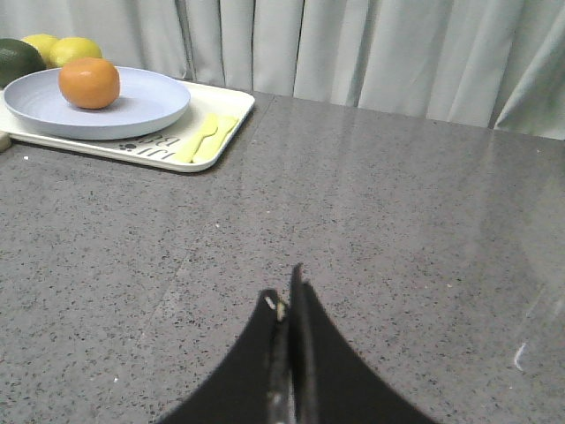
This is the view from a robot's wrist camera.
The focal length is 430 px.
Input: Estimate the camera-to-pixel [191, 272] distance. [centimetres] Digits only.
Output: 35.4
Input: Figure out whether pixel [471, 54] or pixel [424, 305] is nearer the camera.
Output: pixel [424, 305]
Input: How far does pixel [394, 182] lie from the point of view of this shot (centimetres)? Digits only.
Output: 52.8
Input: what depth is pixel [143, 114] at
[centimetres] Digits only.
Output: 60.6
